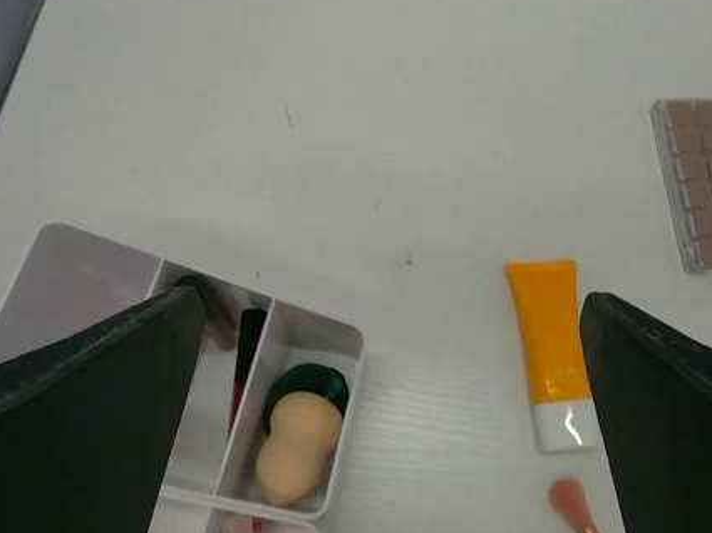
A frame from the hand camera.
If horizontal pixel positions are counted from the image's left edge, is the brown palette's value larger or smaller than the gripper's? Larger.
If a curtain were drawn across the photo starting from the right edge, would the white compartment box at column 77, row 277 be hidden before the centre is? No.
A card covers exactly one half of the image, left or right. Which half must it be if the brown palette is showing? Left.
